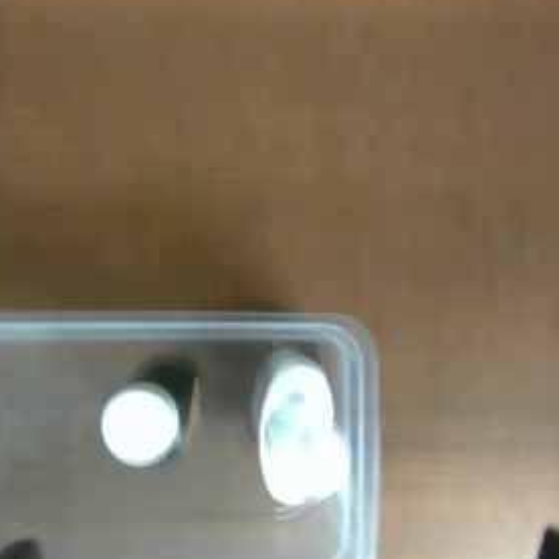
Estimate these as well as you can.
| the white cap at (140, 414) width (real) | 33 millimeters. |
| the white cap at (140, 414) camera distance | 277 millimeters. |
